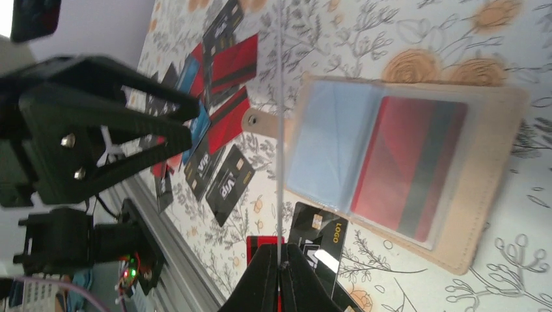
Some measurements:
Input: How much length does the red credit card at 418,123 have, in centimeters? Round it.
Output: 9 centimetres
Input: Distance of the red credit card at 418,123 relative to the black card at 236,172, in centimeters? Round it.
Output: 20 centimetres
